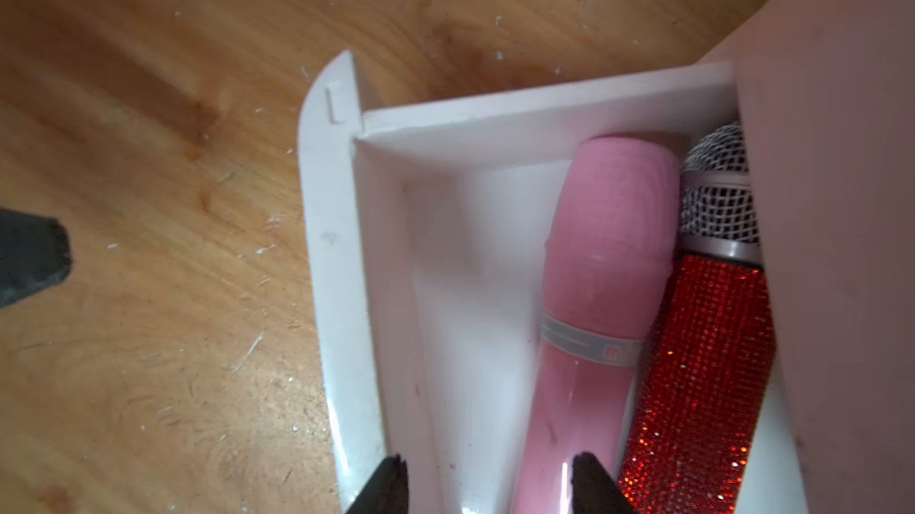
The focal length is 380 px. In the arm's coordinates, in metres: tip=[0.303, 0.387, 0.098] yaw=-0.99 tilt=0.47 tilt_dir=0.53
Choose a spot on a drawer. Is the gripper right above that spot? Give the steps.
Drawer: at (338, 280)
Where the gripper would land: (486, 378)
Error right in the picture ≈ -0.041 m
Error up in the picture ≈ 0.046 m
Picture right, in the arm's axes = (cos(yaw), sin(yaw)) = (cos(-0.99), sin(-0.99)) = (0.549, -0.836)
Picture up, in the arm's axes = (-sin(yaw), cos(yaw)) = (0.836, 0.549)
Move = error right * picture right + error up * picture up = -0.041 * (0.549, -0.836) + 0.046 * (0.836, 0.549) = (0.016, 0.060) m
Target = tip + move = (0.303, 0.387) + (0.016, 0.060) = (0.319, 0.447) m
Length of the move = sqrt(0.016^2 + 0.060^2) = 0.062 m
Lined up (within 0.02 m)? 0.062 >= 0.02, so no
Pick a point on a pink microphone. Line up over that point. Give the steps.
Pink microphone: at (598, 291)
Where the gripper would land: (486, 378)
Error right in the picture ≈ 0.036 m
Error up in the picture ≈ 0.041 m
Picture right, in the arm's axes = (cos(yaw), sin(yaw)) = (cos(-0.99), sin(-0.99)) = (0.549, -0.836)
Picture up, in the arm's axes = (-sin(yaw), cos(yaw)) = (0.836, 0.549)
Move = error right * picture right + error up * picture up = 0.036 * (0.549, -0.836) + 0.041 * (0.836, 0.549) = (0.054, -0.008) m
Target = tip + move = (0.303, 0.387) + (0.054, -0.008) = (0.357, 0.379) m
Length of the move = sqrt(0.054^2 + (-0.008)^2) = 0.055 m
Lined up before the move (within 0.02 m)? 0.055 >= 0.02, so no
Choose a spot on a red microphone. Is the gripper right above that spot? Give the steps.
Red microphone: at (705, 386)
Where the gripper would land: (486, 378)
Error right in the picture ≈ 0.072 m
Error up in the picture ≈ 0.011 m (measured in the arm's xy plane; from this camera angle, the point appears below the landing spot)
Picture right, in the arm's axes = (cos(yaw), sin(yaw)) = (cos(-0.99), sin(-0.99)) = (0.549, -0.836)
Picture up, in the arm's axes = (-sin(yaw), cos(yaw)) = (0.836, 0.549)
Move = error right * picture right + error up * picture up = 0.072 * (0.549, -0.836) + 0.011 * (0.836, 0.549) = (0.049, -0.054) m
Target = tip + move = (0.303, 0.387) + (0.049, -0.054) = (0.352, 0.333) m
Length of the move = sqrt(0.049^2 + (-0.054)^2) = 0.073 m
Lined up (within 0.02 m)? 0.073 >= 0.02, so no
